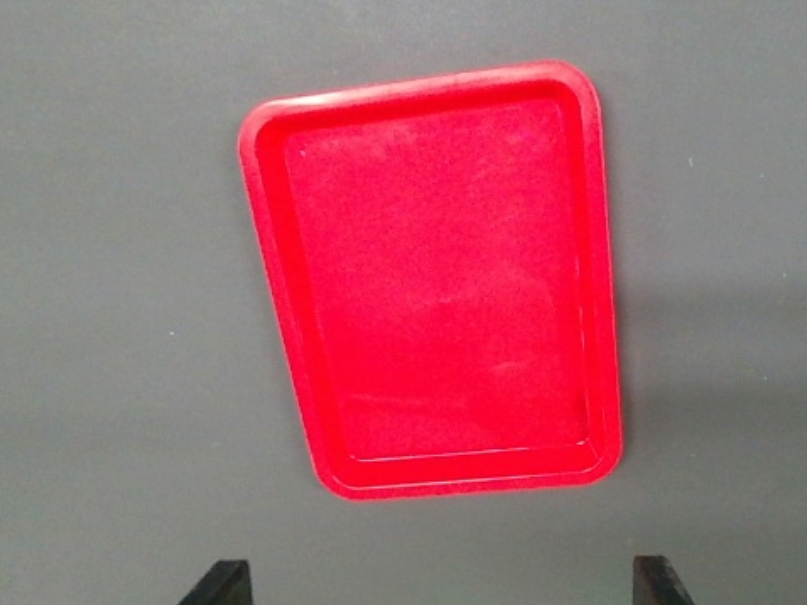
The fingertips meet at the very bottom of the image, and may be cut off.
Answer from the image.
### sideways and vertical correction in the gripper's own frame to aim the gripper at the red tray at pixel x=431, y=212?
Left: 3.3 cm; up: 14.2 cm.

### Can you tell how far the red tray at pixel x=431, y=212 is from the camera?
51.1 cm.

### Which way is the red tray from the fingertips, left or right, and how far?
Left: 3.3 cm.

